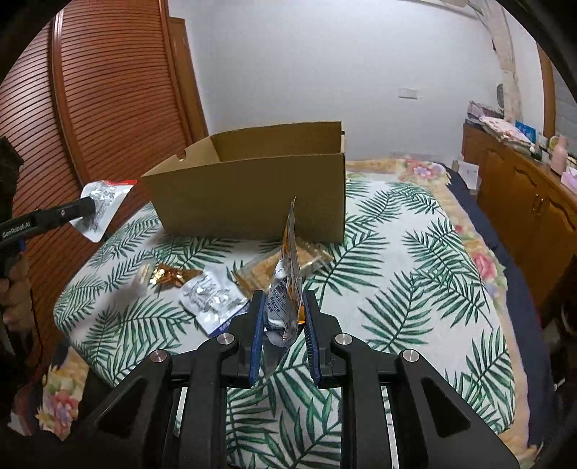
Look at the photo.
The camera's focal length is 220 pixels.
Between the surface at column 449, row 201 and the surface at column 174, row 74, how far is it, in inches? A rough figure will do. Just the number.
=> 61
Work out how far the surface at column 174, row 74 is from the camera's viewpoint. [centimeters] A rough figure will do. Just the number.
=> 88
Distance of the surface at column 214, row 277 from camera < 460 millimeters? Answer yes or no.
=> yes
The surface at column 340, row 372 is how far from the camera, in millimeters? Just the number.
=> 65
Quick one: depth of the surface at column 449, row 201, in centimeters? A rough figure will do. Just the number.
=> 78
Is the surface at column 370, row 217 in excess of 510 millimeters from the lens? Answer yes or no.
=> no
